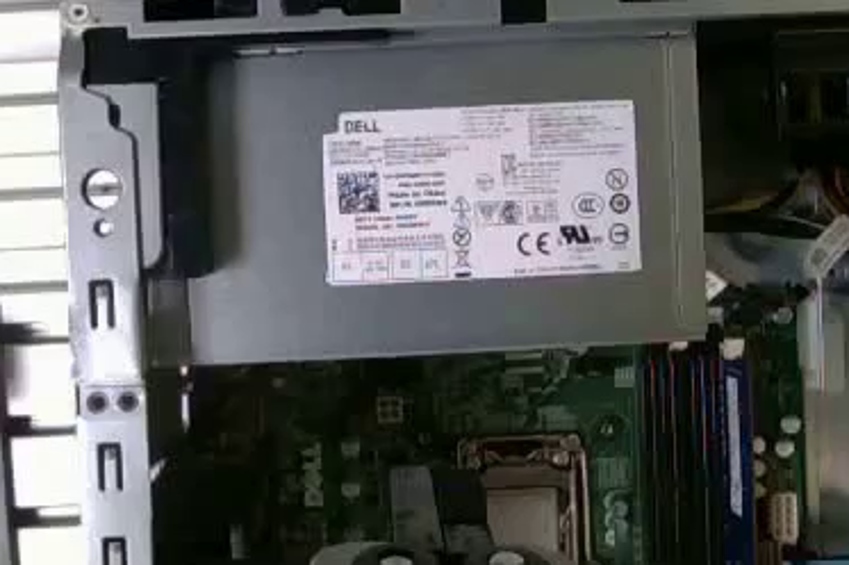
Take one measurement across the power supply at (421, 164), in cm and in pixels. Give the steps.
True size ≈ 13.7 cm
Edge pixels: (135, 179), (696, 151)
Apparent size = √((696 - 135)² + (179 - 151)²) = 562 px
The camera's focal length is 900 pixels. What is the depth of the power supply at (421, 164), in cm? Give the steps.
Depth = focal length × true size / apparent size = 900 × 13.7 / 562 = 21.9 cm
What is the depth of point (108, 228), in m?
0.211
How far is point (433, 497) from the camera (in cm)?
15.1
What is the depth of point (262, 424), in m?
0.361
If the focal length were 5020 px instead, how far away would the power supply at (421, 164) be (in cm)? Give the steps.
Depth = focal length × true size / apparent size = 5020 × 13.7 / 562 = 122.4 cm
